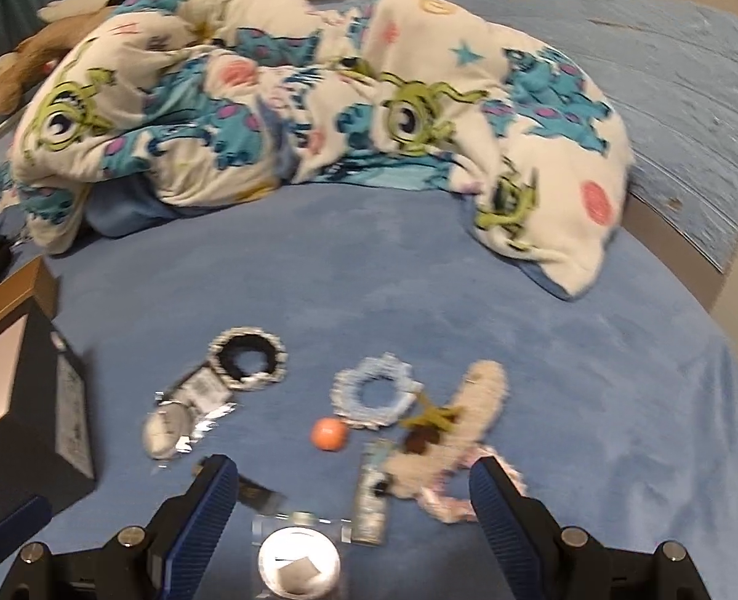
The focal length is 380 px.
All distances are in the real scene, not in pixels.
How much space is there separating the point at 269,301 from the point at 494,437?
0.908ft

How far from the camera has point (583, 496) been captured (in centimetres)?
20.1

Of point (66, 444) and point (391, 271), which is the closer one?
point (66, 444)

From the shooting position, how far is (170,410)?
0.29m

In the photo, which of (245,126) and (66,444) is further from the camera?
(245,126)

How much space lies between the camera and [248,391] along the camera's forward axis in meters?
0.32

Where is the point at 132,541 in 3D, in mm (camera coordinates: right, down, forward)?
(-53, 52, 59)

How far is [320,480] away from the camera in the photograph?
0.801 ft

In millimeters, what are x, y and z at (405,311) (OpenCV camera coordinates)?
(36, 11, 368)

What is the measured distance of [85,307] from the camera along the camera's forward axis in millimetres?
488

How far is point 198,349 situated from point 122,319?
173 mm

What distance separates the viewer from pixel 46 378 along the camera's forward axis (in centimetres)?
25.8

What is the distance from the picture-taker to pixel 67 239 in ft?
2.18

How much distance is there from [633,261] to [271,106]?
1.999 ft

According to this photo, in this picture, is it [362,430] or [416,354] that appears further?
[416,354]

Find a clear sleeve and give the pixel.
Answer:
[301,562]

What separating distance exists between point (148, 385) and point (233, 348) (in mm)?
108

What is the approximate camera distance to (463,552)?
191 mm
